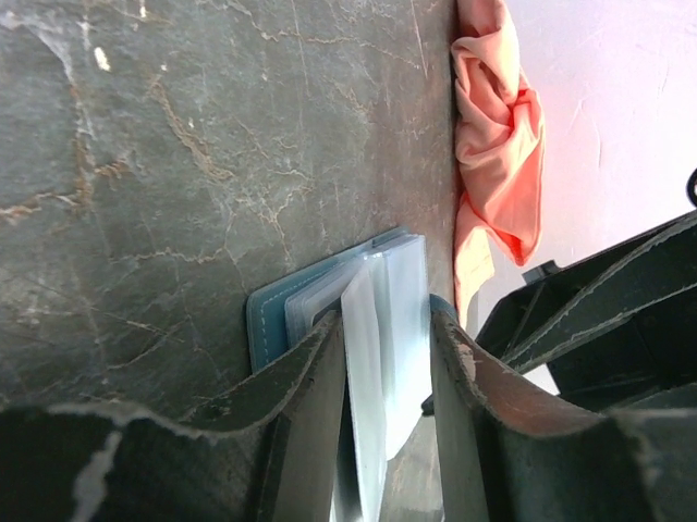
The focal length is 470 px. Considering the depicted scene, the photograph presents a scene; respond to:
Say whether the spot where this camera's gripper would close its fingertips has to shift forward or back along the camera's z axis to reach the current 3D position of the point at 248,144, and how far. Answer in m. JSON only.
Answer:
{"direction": "back", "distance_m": 0.020}

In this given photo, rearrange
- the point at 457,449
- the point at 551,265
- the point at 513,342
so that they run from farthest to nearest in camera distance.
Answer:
the point at 551,265 → the point at 513,342 → the point at 457,449

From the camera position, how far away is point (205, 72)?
112mm

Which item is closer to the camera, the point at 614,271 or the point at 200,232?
the point at 200,232

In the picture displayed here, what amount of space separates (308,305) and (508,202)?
330 millimetres

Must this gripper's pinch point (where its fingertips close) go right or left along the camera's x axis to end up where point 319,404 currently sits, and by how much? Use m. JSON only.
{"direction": "left", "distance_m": 0.018}

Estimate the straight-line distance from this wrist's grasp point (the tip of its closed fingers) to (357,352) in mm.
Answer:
34

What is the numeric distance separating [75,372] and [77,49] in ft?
0.18

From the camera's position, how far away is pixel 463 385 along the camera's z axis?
86mm

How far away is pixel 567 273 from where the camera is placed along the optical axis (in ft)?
0.64

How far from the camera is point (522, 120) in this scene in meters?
0.40

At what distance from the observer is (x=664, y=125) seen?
0.58m

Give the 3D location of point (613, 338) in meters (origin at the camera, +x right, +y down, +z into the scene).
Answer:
(0.105, 0.031, 0.178)

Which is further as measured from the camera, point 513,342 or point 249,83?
point 513,342

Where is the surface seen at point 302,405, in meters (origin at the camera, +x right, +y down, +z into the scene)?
(-0.008, 0.025, 0.081)

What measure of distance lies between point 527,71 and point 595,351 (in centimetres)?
57.5

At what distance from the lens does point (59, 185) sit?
0.08 metres

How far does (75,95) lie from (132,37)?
0.061ft

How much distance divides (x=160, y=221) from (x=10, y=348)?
0.118 feet

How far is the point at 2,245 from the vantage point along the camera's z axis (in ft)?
0.24

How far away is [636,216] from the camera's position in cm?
60.8

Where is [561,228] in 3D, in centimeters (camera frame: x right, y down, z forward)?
(30.3, -4.6, 64.5)

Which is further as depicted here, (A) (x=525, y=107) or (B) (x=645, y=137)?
(B) (x=645, y=137)

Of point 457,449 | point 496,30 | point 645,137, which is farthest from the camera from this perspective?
point 645,137

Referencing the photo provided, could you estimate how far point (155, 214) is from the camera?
9.9 centimetres

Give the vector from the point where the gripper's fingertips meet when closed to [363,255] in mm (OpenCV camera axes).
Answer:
(-5, -22, 53)

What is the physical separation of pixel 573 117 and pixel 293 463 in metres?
0.68
